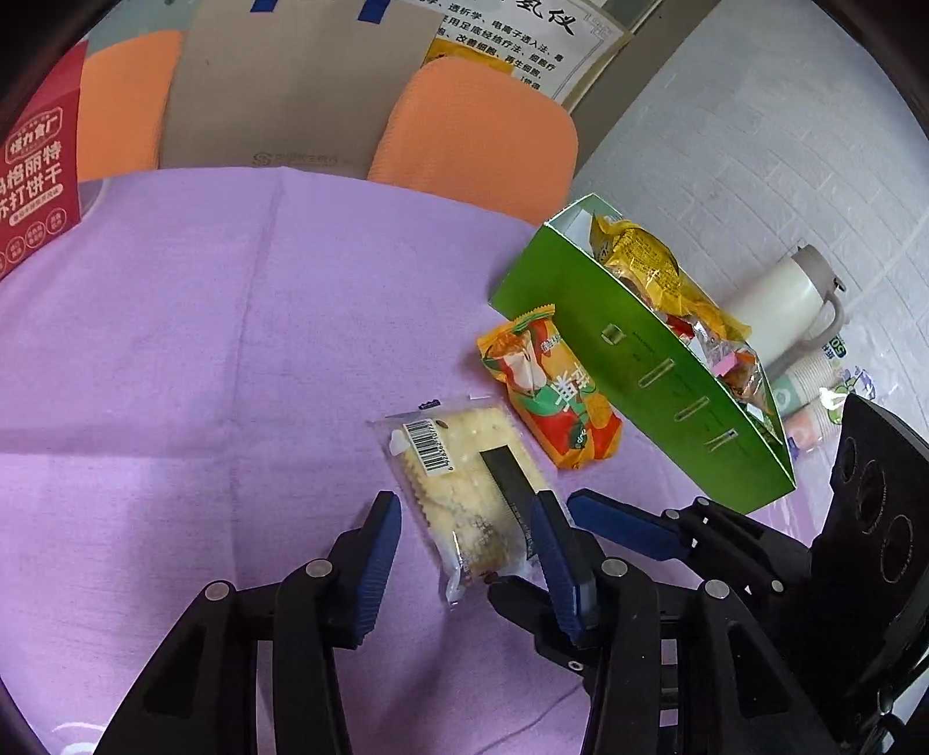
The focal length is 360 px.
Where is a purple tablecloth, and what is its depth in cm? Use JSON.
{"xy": [233, 349], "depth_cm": 13.1}
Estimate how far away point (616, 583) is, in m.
0.070
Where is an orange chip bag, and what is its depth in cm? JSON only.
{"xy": [552, 395], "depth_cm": 17.4}
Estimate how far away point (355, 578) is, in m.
0.076
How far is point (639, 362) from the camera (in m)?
0.202
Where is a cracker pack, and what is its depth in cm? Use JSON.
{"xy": [459, 482], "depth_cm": 13.4}
